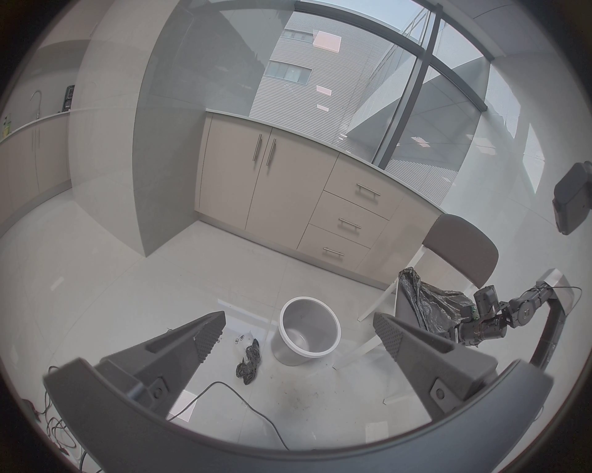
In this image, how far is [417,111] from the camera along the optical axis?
0.86 meters

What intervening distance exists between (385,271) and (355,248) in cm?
33.2

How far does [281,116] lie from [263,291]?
1338 millimetres

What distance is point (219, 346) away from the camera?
528mm

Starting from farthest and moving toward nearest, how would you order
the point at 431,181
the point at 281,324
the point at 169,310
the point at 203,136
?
the point at 431,181, the point at 203,136, the point at 169,310, the point at 281,324

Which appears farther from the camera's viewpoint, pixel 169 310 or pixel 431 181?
pixel 431 181

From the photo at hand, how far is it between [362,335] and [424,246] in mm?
603

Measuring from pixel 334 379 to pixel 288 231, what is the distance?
0.85 meters

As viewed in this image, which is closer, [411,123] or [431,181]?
[411,123]

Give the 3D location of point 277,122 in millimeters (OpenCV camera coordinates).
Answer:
(-156, -959, 1157)

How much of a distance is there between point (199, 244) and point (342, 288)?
1035 mm

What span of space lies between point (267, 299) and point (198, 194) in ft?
2.69

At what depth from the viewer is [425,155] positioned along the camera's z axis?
1.04 meters

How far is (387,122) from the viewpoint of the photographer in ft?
3.33

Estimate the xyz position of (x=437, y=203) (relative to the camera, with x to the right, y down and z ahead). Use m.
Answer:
(1.401, -0.328, 1.229)

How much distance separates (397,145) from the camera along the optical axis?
3.424 feet

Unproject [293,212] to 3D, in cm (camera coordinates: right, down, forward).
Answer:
(-1.6, -14.4, 95.1)

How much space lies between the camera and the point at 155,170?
55.8 cm

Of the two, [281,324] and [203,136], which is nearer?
[281,324]

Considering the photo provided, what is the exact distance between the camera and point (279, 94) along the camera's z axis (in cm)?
103.6

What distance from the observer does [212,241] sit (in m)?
1.01

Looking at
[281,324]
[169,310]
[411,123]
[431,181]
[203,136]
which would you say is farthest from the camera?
[431,181]

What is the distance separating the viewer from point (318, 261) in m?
1.17
